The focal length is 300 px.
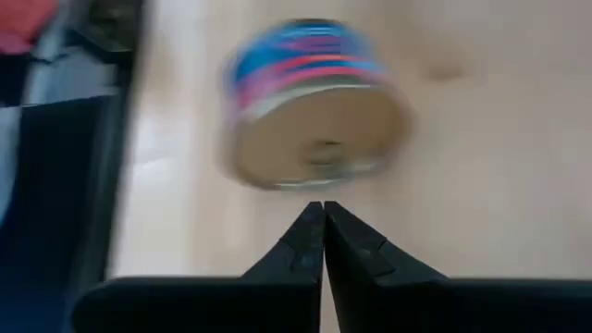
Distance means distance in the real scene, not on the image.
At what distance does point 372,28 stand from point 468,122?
0.091 m

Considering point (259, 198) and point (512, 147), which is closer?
point (512, 147)

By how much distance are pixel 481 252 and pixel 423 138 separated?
6.6 cm

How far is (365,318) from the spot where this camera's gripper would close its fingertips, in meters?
0.044

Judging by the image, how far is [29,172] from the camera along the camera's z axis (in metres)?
0.279

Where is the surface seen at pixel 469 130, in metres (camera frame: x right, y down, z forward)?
(0.096, -0.020, 0.166)

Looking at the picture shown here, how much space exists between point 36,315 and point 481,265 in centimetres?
30.2

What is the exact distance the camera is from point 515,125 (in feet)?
0.523

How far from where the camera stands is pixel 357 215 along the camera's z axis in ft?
0.570

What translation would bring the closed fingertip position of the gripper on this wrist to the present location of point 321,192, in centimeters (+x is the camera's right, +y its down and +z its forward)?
(0.5, -0.3, 7.5)

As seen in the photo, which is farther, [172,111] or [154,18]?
[154,18]

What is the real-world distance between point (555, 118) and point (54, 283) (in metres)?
0.345

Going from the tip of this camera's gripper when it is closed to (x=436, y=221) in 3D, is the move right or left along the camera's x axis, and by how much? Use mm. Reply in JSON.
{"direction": "right", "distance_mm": 63}

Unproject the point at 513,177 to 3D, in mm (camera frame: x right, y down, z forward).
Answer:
(111, 5, 153)

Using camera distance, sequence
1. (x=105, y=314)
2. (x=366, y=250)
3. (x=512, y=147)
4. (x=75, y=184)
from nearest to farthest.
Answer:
(x=105, y=314) < (x=366, y=250) < (x=512, y=147) < (x=75, y=184)

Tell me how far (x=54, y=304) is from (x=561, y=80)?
35.8 cm

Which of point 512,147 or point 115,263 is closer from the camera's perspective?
point 512,147

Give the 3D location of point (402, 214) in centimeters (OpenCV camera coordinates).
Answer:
(5.8, 2.6, 16.6)

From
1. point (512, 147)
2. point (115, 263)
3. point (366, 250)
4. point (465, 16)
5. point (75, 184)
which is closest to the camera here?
point (366, 250)

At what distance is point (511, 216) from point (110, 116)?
303 millimetres

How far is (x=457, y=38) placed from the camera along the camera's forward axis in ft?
0.602

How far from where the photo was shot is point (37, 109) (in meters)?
0.304

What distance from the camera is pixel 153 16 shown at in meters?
0.289

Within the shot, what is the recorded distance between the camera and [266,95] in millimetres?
117

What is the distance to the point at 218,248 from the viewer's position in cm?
19.6

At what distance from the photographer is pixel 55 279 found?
22.9 cm

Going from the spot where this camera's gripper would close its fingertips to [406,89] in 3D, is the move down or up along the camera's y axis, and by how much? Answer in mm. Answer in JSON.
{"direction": "up", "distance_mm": 66}
